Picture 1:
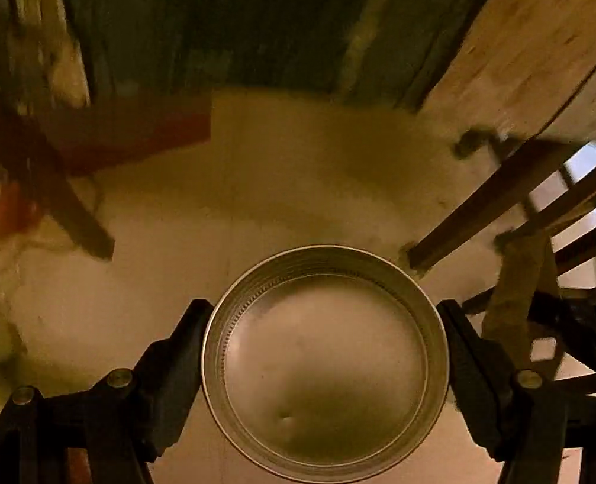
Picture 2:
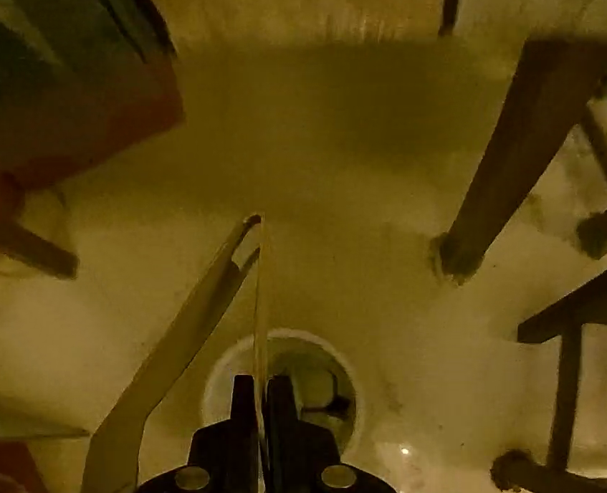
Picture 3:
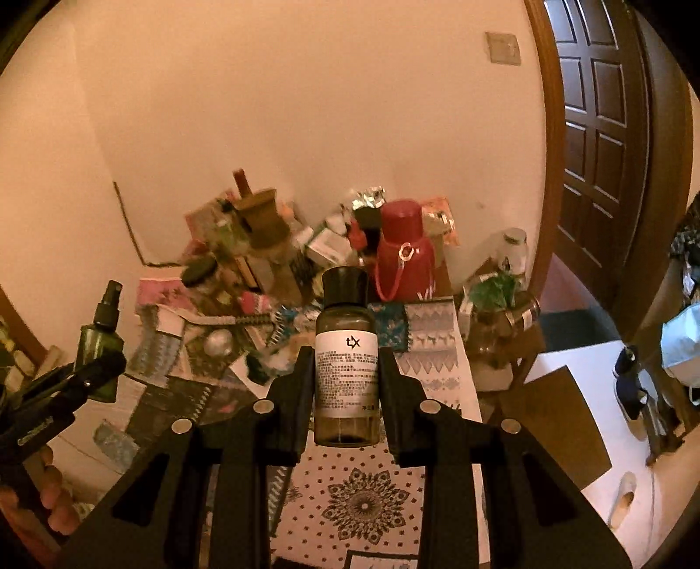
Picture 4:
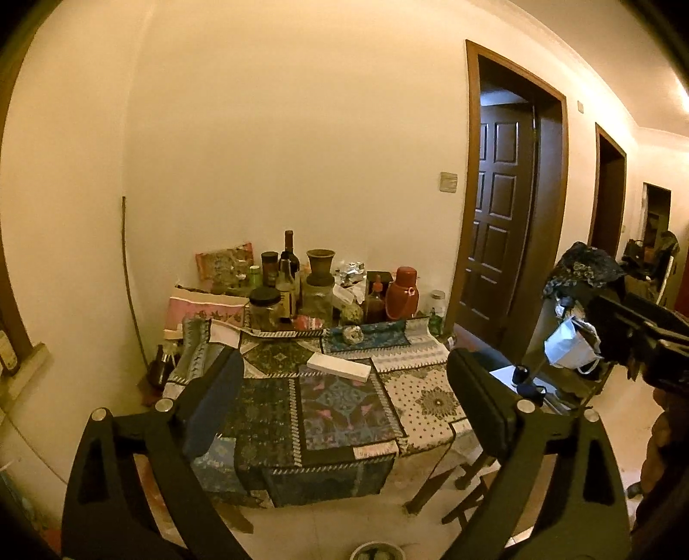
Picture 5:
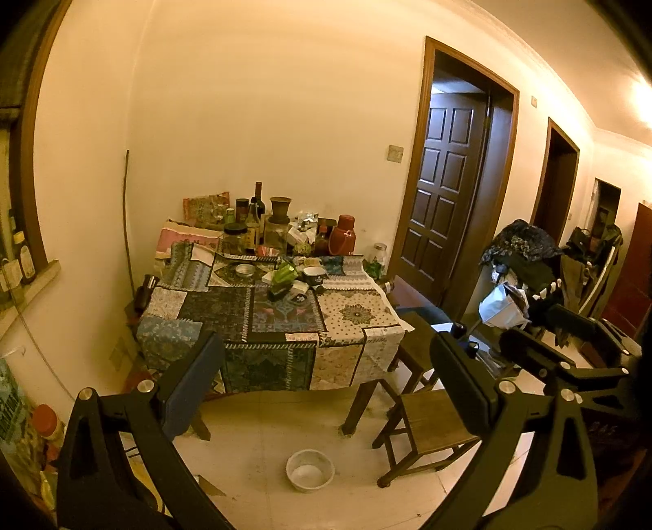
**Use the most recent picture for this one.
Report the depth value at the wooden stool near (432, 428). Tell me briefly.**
The camera is 0.638 meters from the wooden stool near (432, 428).

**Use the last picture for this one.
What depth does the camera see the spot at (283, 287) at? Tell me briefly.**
Estimated at 0.759 meters.

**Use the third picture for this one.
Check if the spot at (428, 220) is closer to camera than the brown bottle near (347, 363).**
no

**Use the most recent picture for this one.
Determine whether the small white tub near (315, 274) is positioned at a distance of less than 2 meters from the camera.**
yes

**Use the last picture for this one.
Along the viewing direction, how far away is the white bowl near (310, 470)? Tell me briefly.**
It's about 0.777 meters away.

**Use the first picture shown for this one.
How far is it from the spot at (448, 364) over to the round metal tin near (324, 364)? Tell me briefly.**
~0.035 meters

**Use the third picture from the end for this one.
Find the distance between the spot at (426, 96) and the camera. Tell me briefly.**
The spot at (426, 96) sits about 0.486 meters away.

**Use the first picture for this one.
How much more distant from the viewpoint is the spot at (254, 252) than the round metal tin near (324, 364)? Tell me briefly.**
My estimate is 0.593 meters.

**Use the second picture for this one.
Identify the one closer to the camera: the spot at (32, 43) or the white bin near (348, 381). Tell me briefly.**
Pretty sure it's the spot at (32, 43).

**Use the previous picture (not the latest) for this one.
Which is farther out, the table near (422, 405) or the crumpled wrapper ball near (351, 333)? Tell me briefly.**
The crumpled wrapper ball is deeper.

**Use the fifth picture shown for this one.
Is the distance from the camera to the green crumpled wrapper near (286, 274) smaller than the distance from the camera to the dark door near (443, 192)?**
yes

